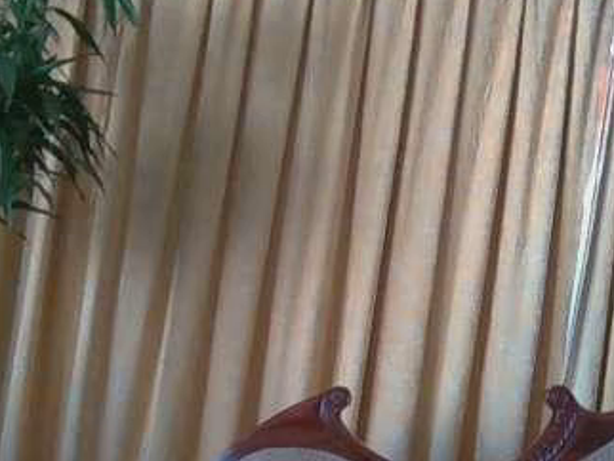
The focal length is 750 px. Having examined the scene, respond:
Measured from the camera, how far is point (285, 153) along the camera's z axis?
2.514 metres

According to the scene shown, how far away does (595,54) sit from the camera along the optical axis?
97.25 inches

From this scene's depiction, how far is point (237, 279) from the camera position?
97.55 inches

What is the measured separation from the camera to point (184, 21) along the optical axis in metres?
2.585

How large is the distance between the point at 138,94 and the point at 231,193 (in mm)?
444

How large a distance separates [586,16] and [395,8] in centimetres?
62.5

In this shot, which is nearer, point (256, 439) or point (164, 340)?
point (256, 439)

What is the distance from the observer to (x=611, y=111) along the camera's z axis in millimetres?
2444

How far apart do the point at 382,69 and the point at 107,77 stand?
896 mm

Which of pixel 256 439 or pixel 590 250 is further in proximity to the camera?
pixel 590 250

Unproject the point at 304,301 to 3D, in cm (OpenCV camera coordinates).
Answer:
(-0.7, 23.5, 243.8)

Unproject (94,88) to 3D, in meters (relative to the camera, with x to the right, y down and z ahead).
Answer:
(-0.676, -0.447, 2.533)

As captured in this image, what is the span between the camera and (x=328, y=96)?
2.526 m

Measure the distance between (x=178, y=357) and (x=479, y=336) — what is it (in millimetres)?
986

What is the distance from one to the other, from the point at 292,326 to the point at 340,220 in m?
0.381

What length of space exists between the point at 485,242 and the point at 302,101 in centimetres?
75.5

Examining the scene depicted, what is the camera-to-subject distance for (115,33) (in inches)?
91.67

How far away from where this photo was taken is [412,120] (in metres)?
2.490

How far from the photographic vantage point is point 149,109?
2553 millimetres

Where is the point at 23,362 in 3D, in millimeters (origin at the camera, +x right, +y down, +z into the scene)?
(-908, 430, 2451)

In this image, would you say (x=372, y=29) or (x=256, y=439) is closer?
(x=256, y=439)
